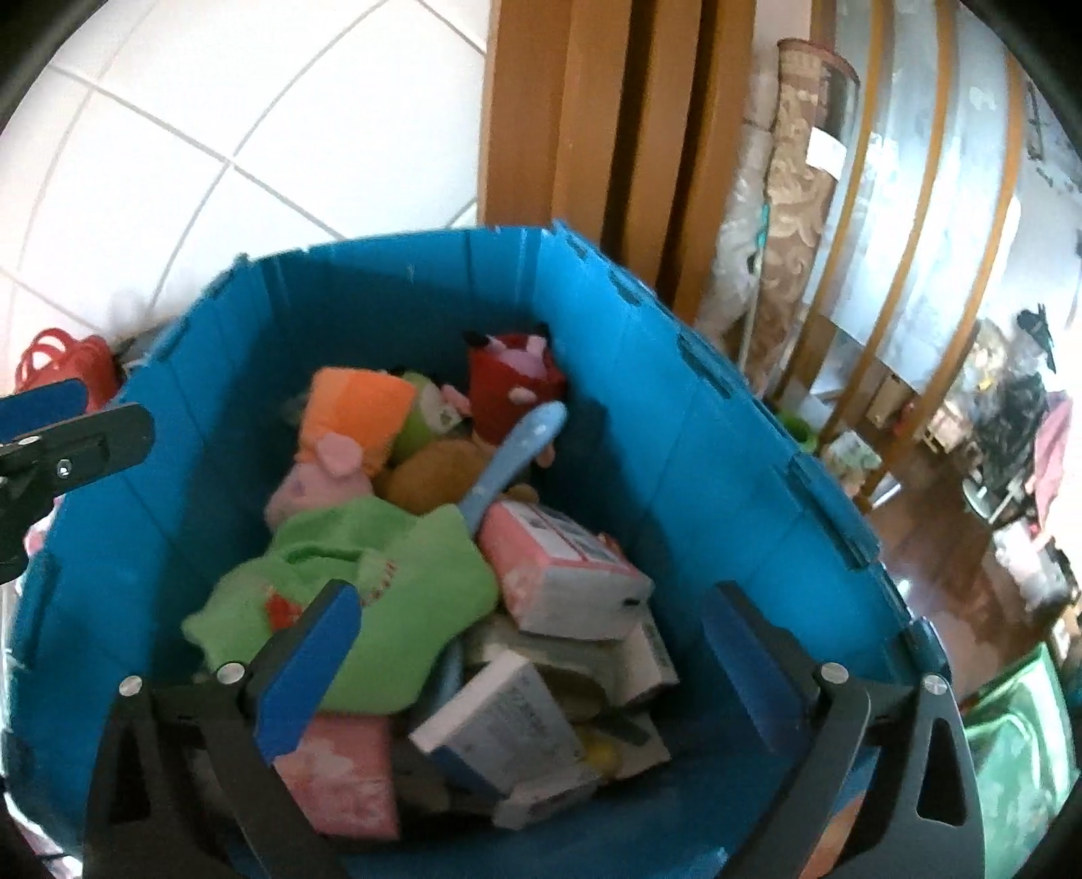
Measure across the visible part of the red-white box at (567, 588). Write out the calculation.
Real size ~ 12.4 cm
Edge pixels: (480, 530), (630, 630)
Size in pixels = sqrt((630 - 480)**2 + (630 - 530)**2) = 180 px
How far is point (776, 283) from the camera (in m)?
0.782
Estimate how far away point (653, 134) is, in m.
0.526
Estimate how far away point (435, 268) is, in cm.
45.4
